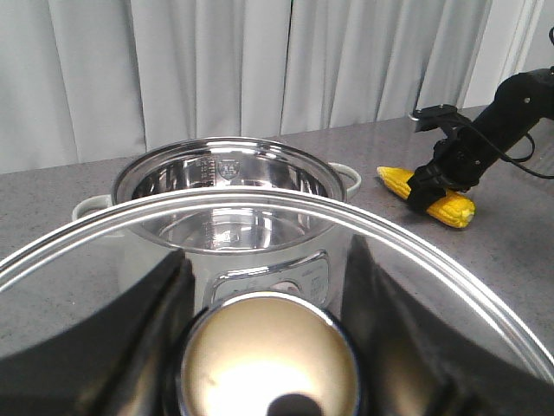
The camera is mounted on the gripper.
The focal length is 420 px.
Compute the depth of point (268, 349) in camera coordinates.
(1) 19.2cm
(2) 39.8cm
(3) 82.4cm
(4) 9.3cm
(4)

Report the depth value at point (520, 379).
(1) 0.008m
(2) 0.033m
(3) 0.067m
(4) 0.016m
(3)

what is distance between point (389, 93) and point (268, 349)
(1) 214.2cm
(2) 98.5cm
(2)

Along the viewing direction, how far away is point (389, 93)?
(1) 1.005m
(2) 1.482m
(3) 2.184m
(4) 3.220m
(1)

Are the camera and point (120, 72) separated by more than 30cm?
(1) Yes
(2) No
(1)

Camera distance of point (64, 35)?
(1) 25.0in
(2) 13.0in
(1)

